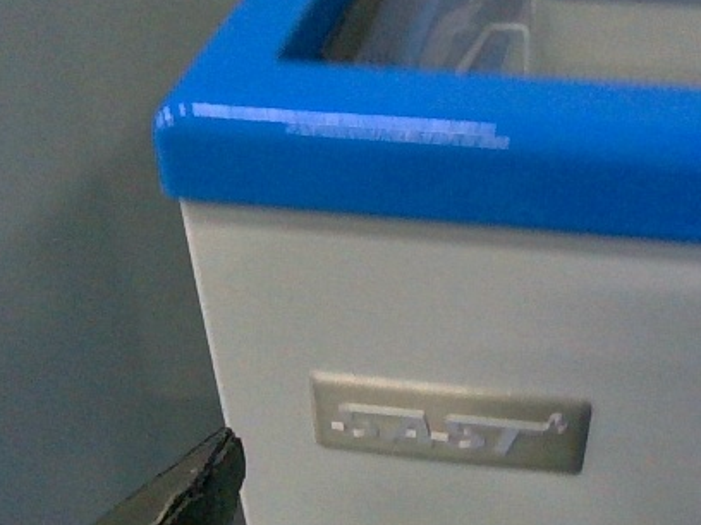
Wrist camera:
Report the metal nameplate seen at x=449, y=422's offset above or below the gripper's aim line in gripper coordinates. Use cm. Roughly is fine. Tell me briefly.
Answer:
It's 6 cm down.
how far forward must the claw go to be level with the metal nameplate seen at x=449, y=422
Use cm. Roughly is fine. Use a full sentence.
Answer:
The forward distance from the fingertips along the approach axis to the metal nameplate seen at x=449, y=422 is 8 cm.
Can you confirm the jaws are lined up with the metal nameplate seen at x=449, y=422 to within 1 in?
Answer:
Nope.
